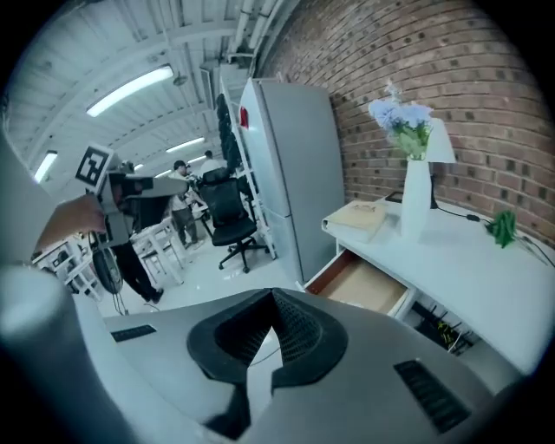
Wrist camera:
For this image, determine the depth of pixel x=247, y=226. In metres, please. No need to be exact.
1.44m

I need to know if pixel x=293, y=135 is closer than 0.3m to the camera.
No

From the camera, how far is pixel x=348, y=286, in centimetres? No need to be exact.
48cm

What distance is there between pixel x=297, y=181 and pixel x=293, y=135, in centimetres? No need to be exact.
28cm

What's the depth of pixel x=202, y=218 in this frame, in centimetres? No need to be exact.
133cm

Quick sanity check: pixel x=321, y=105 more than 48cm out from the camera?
Yes

